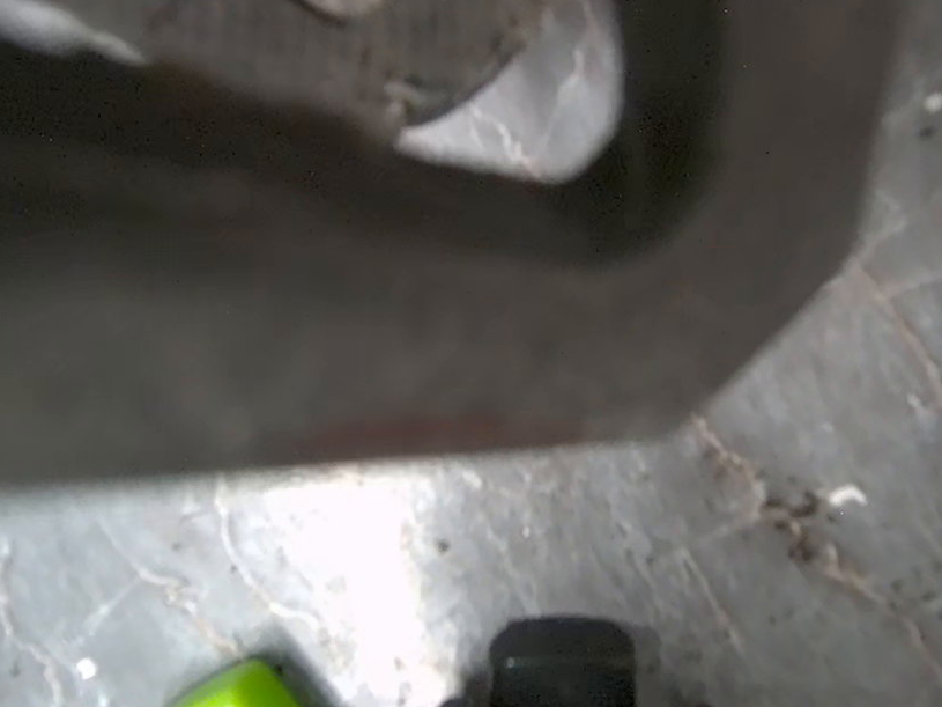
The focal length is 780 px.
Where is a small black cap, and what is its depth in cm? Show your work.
Position in the image: (566, 701)
Opposite edges: (490, 699), (634, 697)
Size in pixels = √((634 - 490)² + (699 - 697)²) = 144 px
Actual size ≈ 1.7 cm
Distance = focal length × actual size / size in pixels = 780 × 1.7 / 144 = 9.2 cm
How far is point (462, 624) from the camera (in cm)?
9.5
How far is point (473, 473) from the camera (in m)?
0.090
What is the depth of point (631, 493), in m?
0.090
